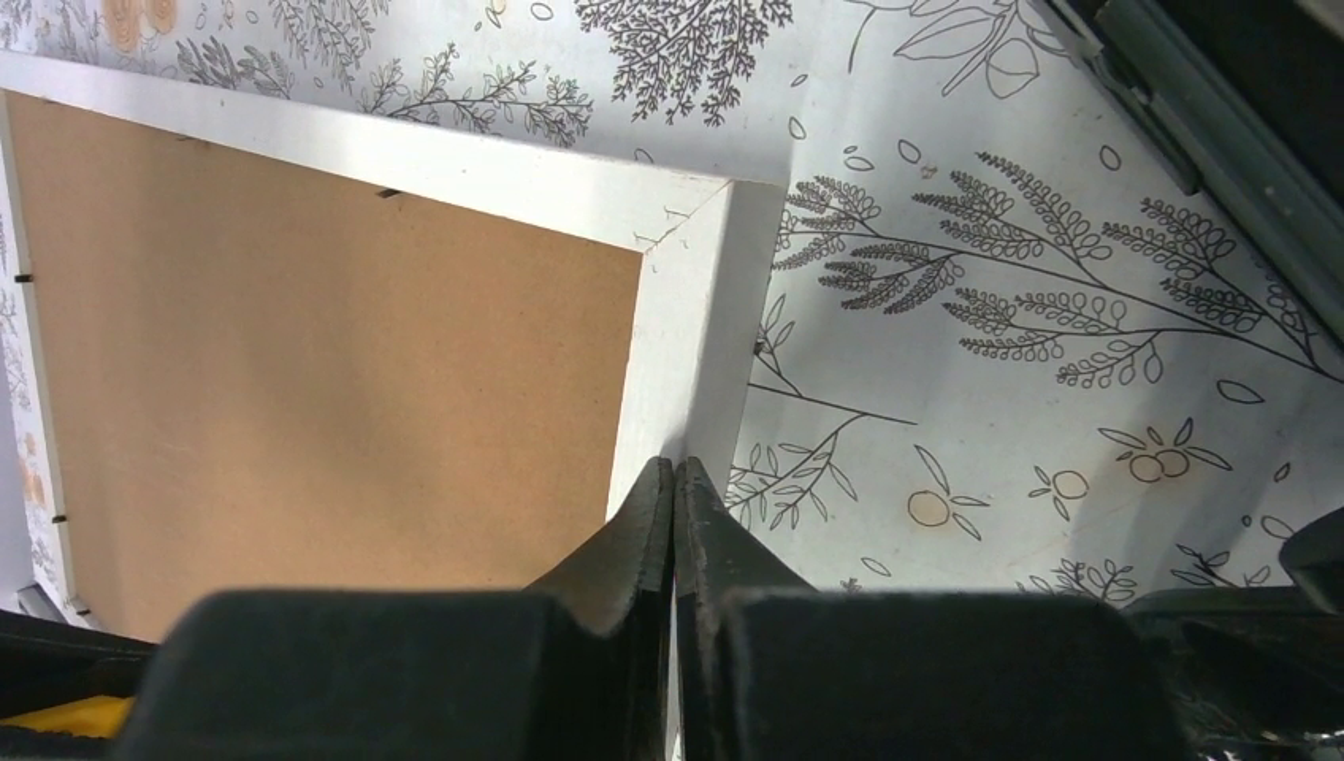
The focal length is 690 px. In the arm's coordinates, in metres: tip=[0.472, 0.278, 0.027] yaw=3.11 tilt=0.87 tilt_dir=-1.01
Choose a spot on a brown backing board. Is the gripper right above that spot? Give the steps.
Brown backing board: pixel (338, 352)
Where the gripper would land: (725, 448)
Offset right in the picture ≈ -0.145 m
Offset up in the picture ≈ 0.014 m
Picture right, in the arm's axes = (cos(yaw), sin(yaw)) = (cos(3.11), sin(3.11)) = (-1.000, 0.032)
Picture up, in the arm's axes = (-sin(yaw), cos(yaw)) = (-0.032, -1.000)
Move = offset right × picture right + offset up × picture up = -0.145 × (-1.000, 0.032) + 0.014 × (-0.032, -1.000) = (0.145, -0.019) m
Goal = tip + move = (0.472, 0.278) + (0.145, -0.019) = (0.617, 0.259) m
Length of the move = √(0.145² + (-0.019)²) = 0.146 m
Lined up (within 0.02 m)? 0.146 ≥ 0.02, so no
